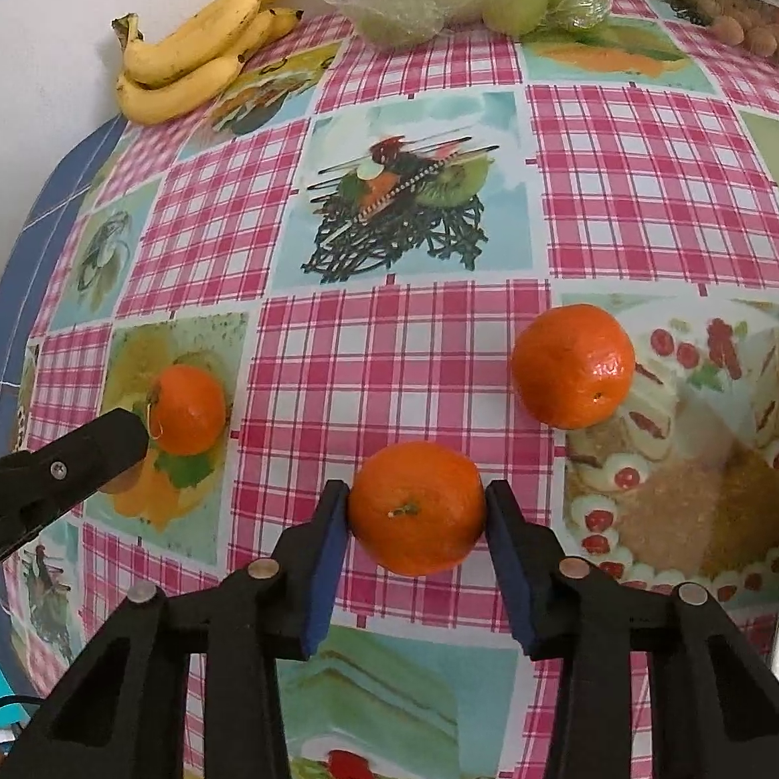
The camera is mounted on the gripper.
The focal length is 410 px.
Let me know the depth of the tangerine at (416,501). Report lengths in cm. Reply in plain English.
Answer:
The tangerine at (416,501) sits 10.0cm from the camera.
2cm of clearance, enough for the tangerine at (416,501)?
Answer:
no
